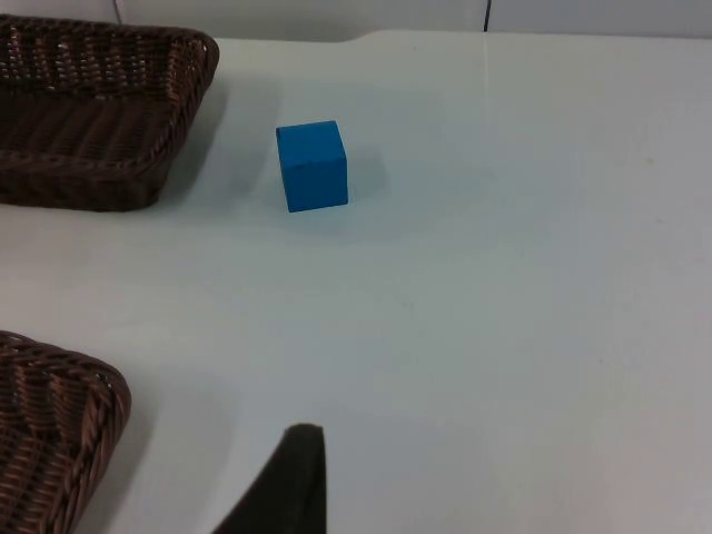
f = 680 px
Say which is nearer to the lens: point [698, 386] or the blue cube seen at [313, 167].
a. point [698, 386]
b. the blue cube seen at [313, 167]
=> a. point [698, 386]
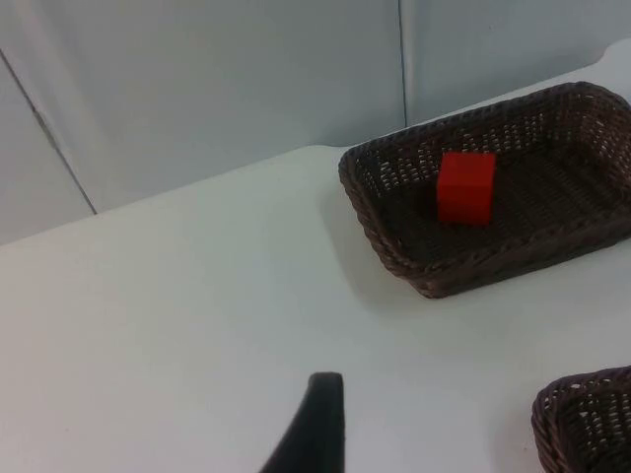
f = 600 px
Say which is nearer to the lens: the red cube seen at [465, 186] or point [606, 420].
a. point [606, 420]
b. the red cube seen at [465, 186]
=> a. point [606, 420]
